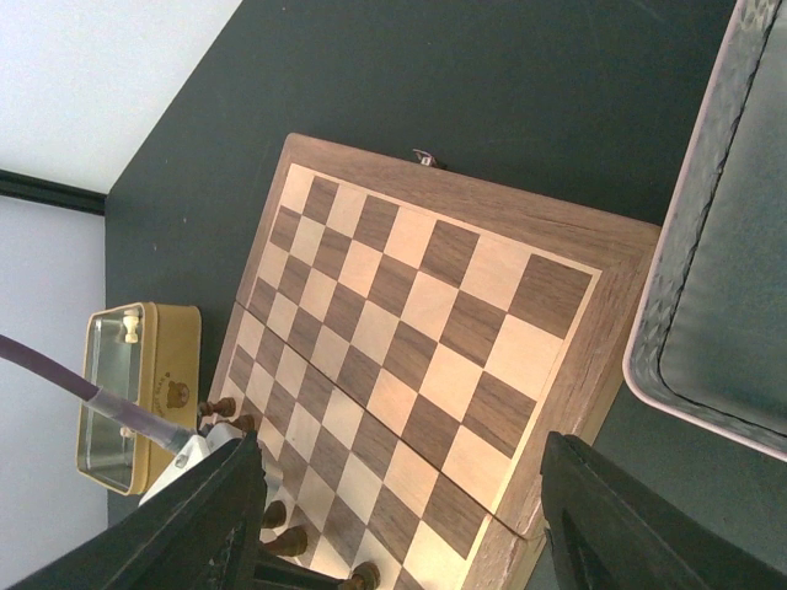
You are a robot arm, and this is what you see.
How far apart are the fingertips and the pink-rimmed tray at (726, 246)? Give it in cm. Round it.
I'd put it at 17 centimeters.

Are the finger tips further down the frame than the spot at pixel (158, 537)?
No.

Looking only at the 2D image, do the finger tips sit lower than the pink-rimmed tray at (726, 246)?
Yes.

